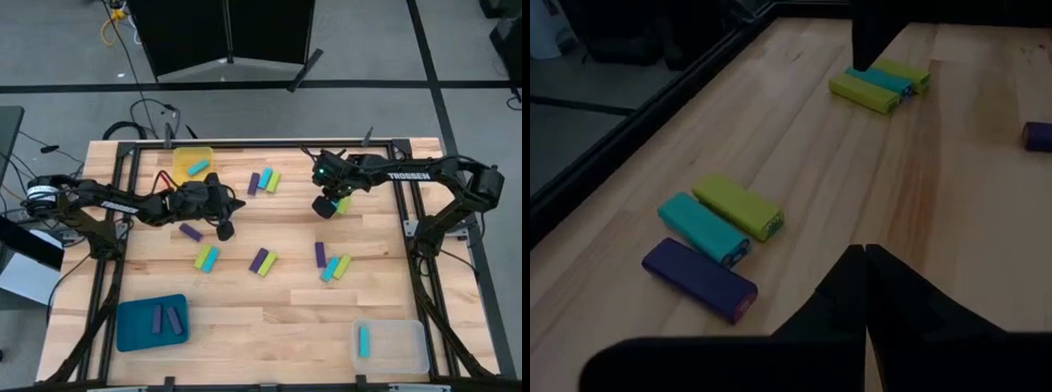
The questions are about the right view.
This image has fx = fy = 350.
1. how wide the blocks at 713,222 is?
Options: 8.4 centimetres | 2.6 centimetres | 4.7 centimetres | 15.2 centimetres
2.6 centimetres
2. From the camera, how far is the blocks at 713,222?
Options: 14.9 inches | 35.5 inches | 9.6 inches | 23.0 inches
9.6 inches
